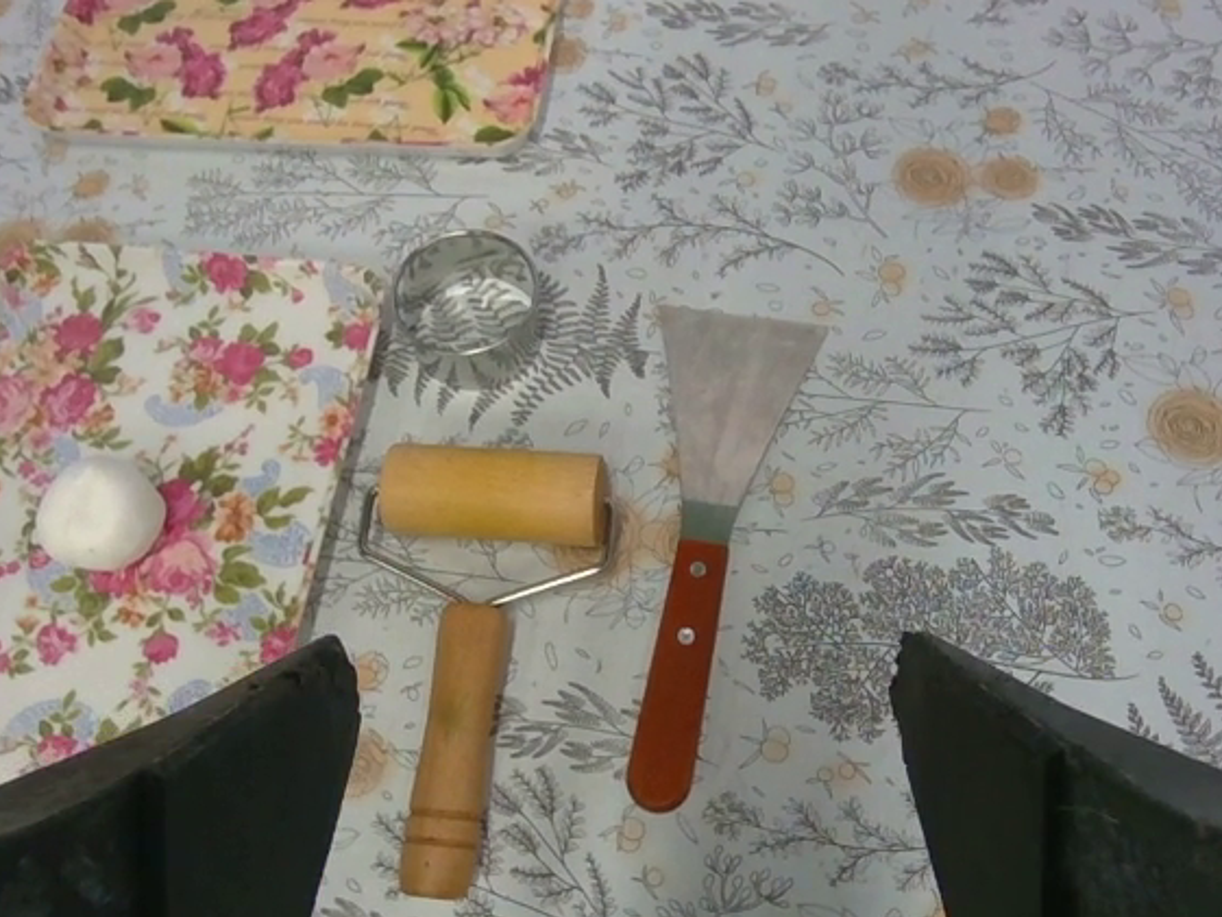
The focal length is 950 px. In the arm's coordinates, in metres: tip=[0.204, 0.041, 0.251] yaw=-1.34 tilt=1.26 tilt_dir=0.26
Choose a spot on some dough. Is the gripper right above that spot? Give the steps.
Dough: at (103, 506)
Spot straight below the gripper: (671, 805)
Offset right in the picture ≈ -0.242 m
Offset up in the picture ≈ 0.123 m
Picture right, in the arm's axes = (cos(yaw), sin(yaw)) = (cos(-1.34), sin(-1.34)) = (0.229, -0.973)
Picture up, in the arm's axes = (-sin(yaw), cos(yaw)) = (0.973, 0.229)
Move = offset right * picture right + offset up * picture up = -0.242 * (0.229, -0.973) + 0.123 * (0.973, 0.229) = (0.064, 0.264) m
Goal = tip + move = (0.204, 0.041) + (0.064, 0.264) = (0.268, 0.305) m
Distance to move = sqrt(0.064^2 + 0.264^2) = 0.272 m
Lined up (within 0.02 m)? 0.272 >= 0.02, so no
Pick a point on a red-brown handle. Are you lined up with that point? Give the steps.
Red-brown handle: at (663, 763)
Spot straight below the gripper: (671, 805)
Offset right in the picture ≈ -0.002 m
Offset up in the picture ≈ 0.016 m
Picture right, in the arm's axes = (cos(yaw), sin(yaw)) = (cos(-1.34), sin(-1.34)) = (0.229, -0.973)
Picture up, in the arm's axes = (-sin(yaw), cos(yaw)) = (0.973, 0.229)
Move = offset right * picture right + offset up * picture up = -0.002 * (0.229, -0.973) + 0.016 * (0.973, 0.229) = (0.015, 0.006) m
Goal = tip + move = (0.204, 0.041) + (0.015, 0.006) = (0.219, 0.047) m
Distance to move = sqrt(0.015^2 + 0.006^2) = 0.016 m
Lined up (within 0.02 m)? 0.016 < 0.02, so yes
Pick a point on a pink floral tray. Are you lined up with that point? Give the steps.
Pink floral tray: at (168, 358)
Spot straight below the gripper: (671, 805)
Offset right in the picture ≈ -0.251 m
Offset up in the picture ≈ 0.219 m
Picture right, in the arm's axes = (cos(yaw), sin(yaw)) = (cos(-1.34), sin(-1.34)) = (0.229, -0.973)
Picture up, in the arm's axes = (-sin(yaw), cos(yaw)) = (0.973, 0.229)
Move = offset right * picture right + offset up * picture up = -0.251 * (0.229, -0.973) + 0.219 * (0.973, 0.229) = (0.156, 0.294) m
Goal = tip + move = (0.204, 0.041) + (0.156, 0.294) = (0.360, 0.335) m
Distance to move = sqrt(0.156^2 + 0.294^2) = 0.333 m
Lined up (within 0.02 m)? 0.333 >= 0.02, so no
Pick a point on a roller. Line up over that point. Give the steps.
Roller: at (456, 491)
Spot straight below the gripper: (671, 805)
Offset right in the picture ≈ -0.088 m
Offset up in the picture ≈ 0.125 m
Picture right, in the arm's axes = (cos(yaw), sin(yaw)) = (cos(-1.34), sin(-1.34)) = (0.229, -0.973)
Picture up, in the arm's axes = (-sin(yaw), cos(yaw)) = (0.973, 0.229)
Move = offset right * picture right + offset up * picture up = -0.088 * (0.229, -0.973) + 0.125 * (0.973, 0.229) = (0.101, 0.114) m
Goal = tip + move = (0.204, 0.041) + (0.101, 0.114) = (0.305, 0.155) m
Distance to move = sqrt(0.101^2 + 0.114^2) = 0.152 m
Lined up before moving (within 0.02 m)? 0.152 >= 0.02, so no
